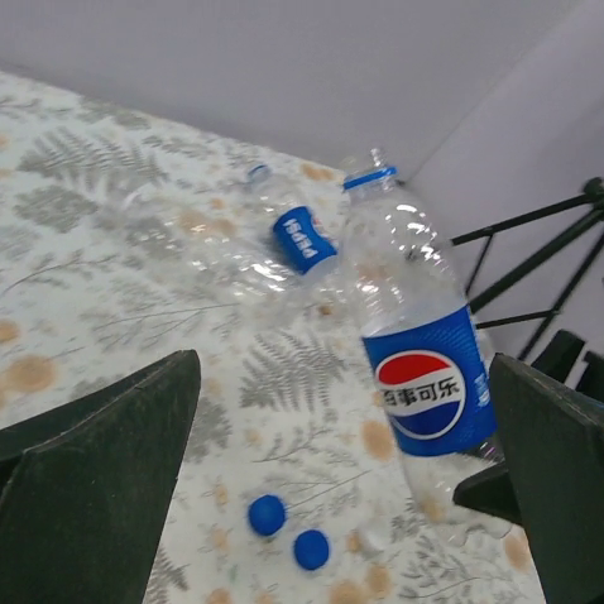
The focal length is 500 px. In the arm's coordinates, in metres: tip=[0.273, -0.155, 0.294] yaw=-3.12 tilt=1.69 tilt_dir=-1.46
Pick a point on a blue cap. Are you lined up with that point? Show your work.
Blue cap: at (312, 550)
Where the gripper would land, going straight down: (70, 602)
Error right in the picture ≈ 0.163 m
Error up in the picture ≈ 0.067 m
Picture right, in the arm's axes = (cos(yaw), sin(yaw)) = (cos(-3.12), sin(-3.12)) = (-1.000, -0.022)
Picture up, in the arm's axes = (-sin(yaw), cos(yaw)) = (0.022, -1.000)
Move = error right * picture right + error up * picture up = 0.163 * (-1.000, -0.022) + 0.067 * (0.022, -1.000) = (-0.162, -0.071) m
Goal = tip + move = (0.273, -0.155) + (-0.162, -0.071) = (0.111, -0.226) m
Length of the move = sqrt((-0.162)^2 + (-0.071)^2) = 0.177 m
Lined up (within 0.02 m)? 0.177 >= 0.02, so no
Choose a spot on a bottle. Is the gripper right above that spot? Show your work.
Bottle: at (407, 306)
Where the gripper would land, going straight down: (70, 602)
Error right in the picture ≈ 0.064 m
Error up in the picture ≈ 0.097 m
Picture right, in the arm's axes = (cos(yaw), sin(yaw)) = (cos(-3.12), sin(-3.12)) = (-1.000, -0.022)
Picture up, in the arm's axes = (-sin(yaw), cos(yaw)) = (0.022, -1.000)
Move = error right * picture right + error up * picture up = 0.064 * (-1.000, -0.022) + 0.097 * (0.022, -1.000) = (-0.062, -0.098) m
Goal = tip + move = (0.273, -0.155) + (-0.062, -0.098) = (0.211, -0.253) m
Length of the move = sqrt((-0.062)^2 + (-0.098)^2) = 0.116 m
Lined up (within 0.02 m)? 0.116 >= 0.02, so no
